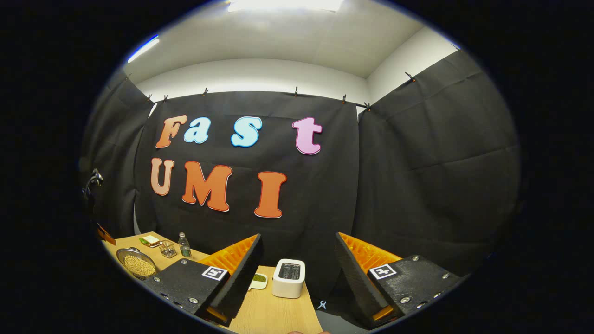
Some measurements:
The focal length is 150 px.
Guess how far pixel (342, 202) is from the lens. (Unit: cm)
Approximately 87.8 cm
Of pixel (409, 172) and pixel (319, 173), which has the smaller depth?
Pixel (409, 172)
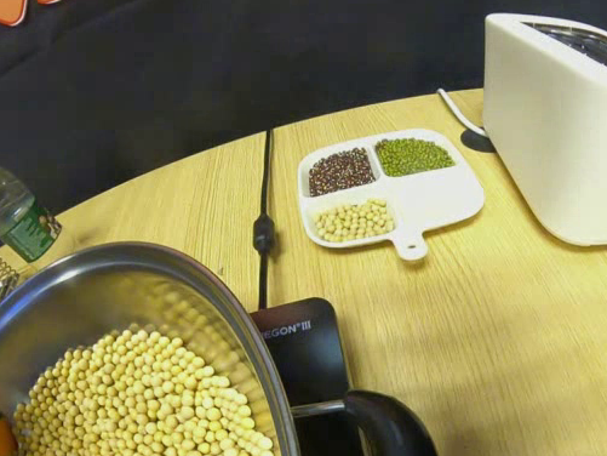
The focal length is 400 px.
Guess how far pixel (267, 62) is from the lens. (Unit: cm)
Approximately 48.1 cm
